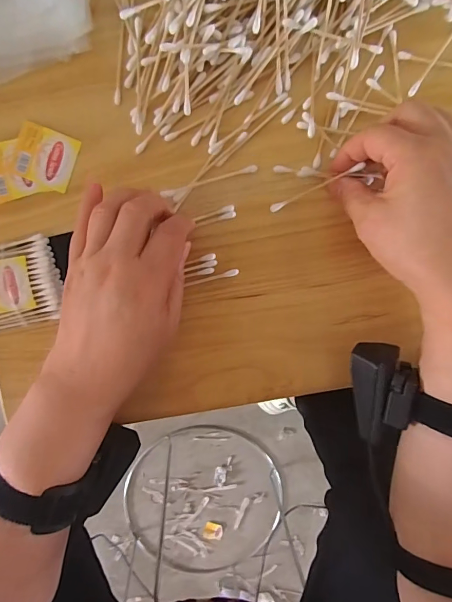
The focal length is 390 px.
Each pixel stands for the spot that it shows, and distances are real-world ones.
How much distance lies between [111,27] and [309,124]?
0.513 ft

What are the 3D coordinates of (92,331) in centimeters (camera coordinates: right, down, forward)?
(-8.4, 1.9, 23.9)

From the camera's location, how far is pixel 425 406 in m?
0.27

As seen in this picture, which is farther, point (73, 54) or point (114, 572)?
point (114, 572)

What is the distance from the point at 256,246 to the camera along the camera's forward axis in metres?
0.31

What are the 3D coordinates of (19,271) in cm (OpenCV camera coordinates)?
(-15.2, -2.1, 27.8)

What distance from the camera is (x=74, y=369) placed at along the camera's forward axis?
0.787 feet

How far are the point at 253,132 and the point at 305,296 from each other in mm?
129

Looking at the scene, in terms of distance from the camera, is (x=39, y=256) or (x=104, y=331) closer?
(x=104, y=331)

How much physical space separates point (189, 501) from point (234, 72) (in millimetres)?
841

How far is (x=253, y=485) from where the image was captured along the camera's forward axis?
2.831 ft

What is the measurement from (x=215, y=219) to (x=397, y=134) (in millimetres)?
129

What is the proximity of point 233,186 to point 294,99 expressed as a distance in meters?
0.07

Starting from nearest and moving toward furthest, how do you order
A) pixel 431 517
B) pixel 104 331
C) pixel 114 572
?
pixel 104 331 < pixel 431 517 < pixel 114 572

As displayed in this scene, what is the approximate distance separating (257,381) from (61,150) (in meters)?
0.23

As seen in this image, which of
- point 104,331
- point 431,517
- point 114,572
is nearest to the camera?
point 104,331

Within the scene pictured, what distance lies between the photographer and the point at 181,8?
254 millimetres

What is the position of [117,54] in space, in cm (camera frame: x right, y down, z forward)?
(-7.9, -17.6, 27.8)

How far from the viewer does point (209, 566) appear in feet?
2.86

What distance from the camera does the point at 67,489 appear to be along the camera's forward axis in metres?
0.25

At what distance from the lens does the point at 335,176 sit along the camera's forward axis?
29.2 cm

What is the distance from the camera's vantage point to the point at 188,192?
0.29m

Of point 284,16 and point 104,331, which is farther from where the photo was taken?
point 284,16
